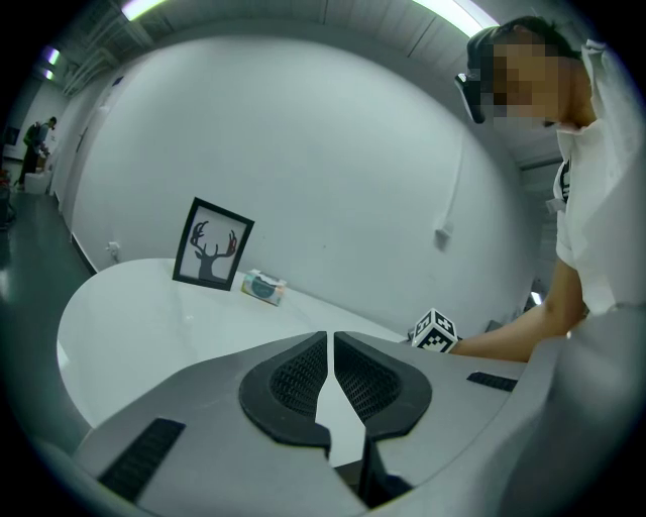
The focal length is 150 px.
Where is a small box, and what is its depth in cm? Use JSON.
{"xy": [264, 287], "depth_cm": 41.1}
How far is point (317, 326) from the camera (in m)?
0.425
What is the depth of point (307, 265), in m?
0.628
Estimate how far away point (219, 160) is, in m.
0.524
